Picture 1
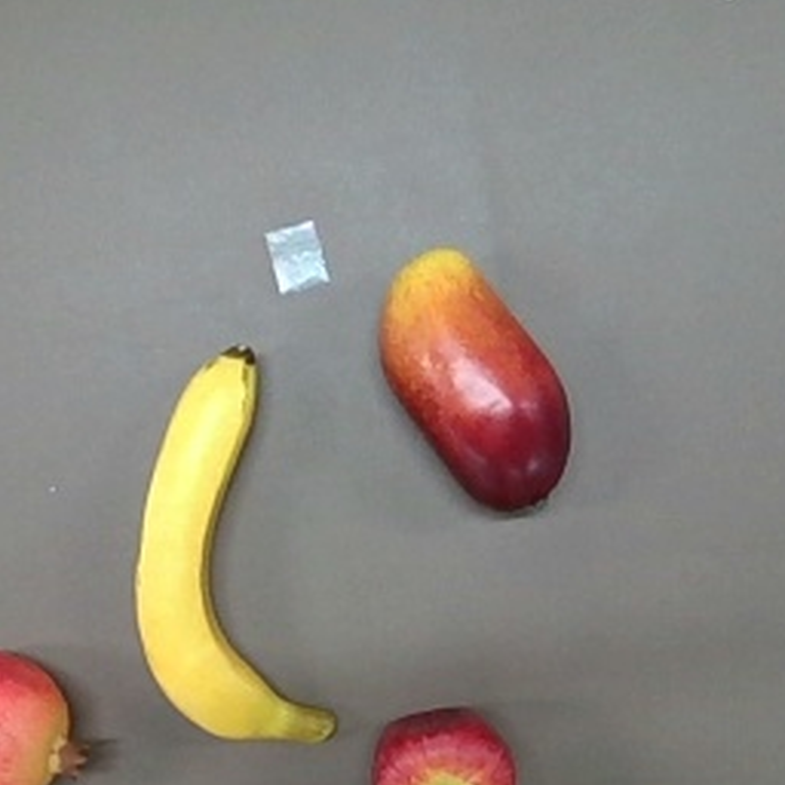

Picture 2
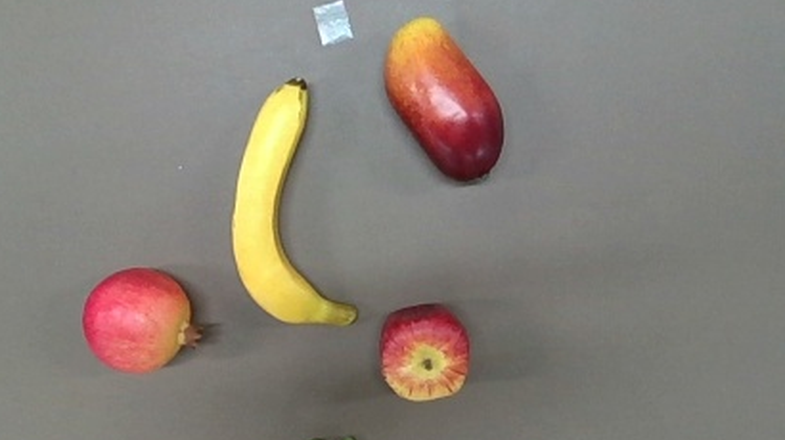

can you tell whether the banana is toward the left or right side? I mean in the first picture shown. Left
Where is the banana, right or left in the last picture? Left
